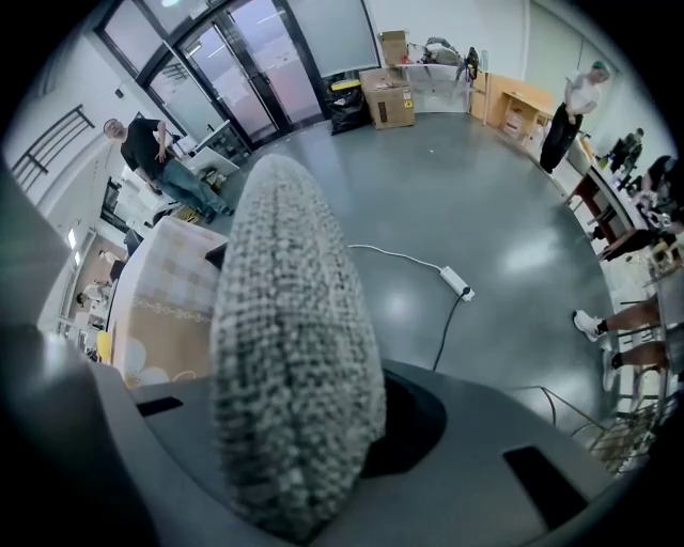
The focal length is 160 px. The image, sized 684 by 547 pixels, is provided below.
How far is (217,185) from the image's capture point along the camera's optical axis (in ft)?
7.224

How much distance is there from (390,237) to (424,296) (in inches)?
15.54

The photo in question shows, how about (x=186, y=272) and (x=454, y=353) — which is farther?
(x=454, y=353)

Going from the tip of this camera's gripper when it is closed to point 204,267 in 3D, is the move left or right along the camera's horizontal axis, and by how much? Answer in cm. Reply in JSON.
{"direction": "left", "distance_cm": 34.0}

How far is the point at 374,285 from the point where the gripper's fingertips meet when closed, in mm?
761

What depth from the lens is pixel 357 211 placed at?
1.078 m

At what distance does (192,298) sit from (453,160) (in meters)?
1.861

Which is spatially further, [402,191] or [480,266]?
[402,191]

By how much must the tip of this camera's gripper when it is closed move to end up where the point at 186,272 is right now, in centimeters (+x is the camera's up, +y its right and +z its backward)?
(6.4, -35.0, -19.4)

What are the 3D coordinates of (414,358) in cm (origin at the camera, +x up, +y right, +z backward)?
(-36.9, 34.9, -65.3)

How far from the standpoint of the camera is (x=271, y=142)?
2.333m

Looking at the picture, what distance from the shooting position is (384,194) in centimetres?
107.0

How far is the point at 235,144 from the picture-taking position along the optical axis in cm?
216.8

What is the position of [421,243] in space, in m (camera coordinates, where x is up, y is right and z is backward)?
(0.197, 0.480, -0.851)

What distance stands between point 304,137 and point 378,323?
2754mm

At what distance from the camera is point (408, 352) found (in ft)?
2.202

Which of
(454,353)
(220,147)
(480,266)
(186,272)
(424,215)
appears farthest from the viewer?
(220,147)

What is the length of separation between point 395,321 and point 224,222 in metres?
2.015

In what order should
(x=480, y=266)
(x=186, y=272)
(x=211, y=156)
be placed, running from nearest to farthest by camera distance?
(x=186, y=272) → (x=480, y=266) → (x=211, y=156)

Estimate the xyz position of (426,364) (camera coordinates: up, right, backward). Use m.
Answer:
(-0.394, 0.404, -0.624)

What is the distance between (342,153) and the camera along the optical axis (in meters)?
1.466

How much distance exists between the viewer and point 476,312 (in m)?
0.635

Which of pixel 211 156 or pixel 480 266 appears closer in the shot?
pixel 480 266

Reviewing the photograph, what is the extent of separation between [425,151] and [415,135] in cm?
39.4

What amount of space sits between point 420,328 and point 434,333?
0.071m

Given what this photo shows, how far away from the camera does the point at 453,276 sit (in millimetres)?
703

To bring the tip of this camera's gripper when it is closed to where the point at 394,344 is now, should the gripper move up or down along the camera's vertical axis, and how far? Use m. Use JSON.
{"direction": "down", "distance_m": 0.261}
